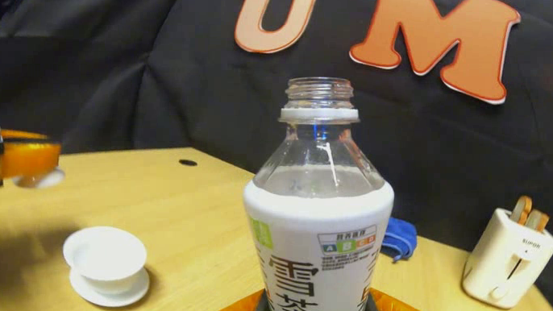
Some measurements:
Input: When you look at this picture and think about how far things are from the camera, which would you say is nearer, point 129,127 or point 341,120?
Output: Point 341,120 is nearer.
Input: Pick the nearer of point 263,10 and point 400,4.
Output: Point 400,4, by the look of it.
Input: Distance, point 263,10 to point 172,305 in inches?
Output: Approximately 30.3 inches.
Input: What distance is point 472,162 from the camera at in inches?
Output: 15.8 inches.
